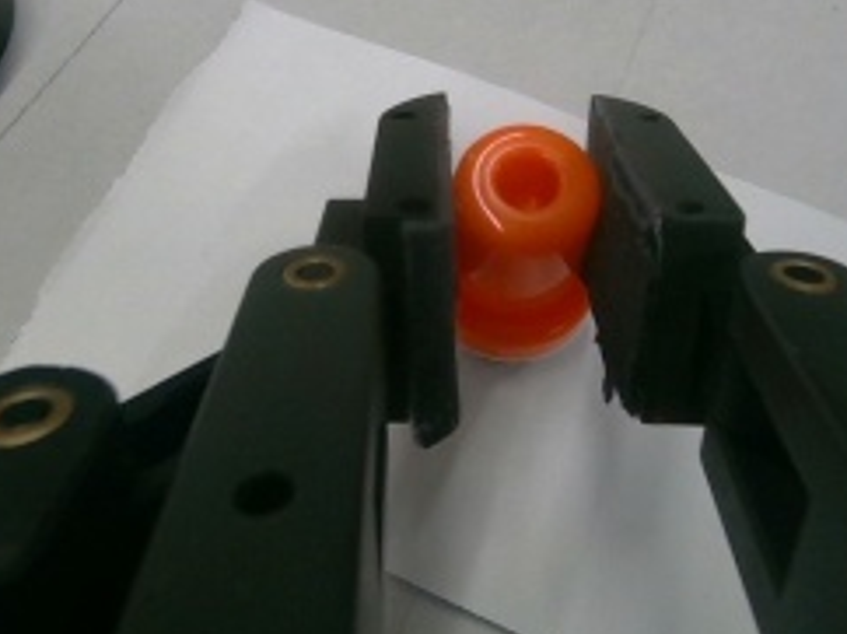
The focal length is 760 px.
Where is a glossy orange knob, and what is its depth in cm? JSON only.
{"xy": [523, 173], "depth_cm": 10.2}
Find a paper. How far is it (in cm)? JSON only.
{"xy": [554, 530], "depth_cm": 10.5}
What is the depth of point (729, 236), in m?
0.081
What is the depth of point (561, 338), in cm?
10.7
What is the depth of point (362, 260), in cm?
7.8
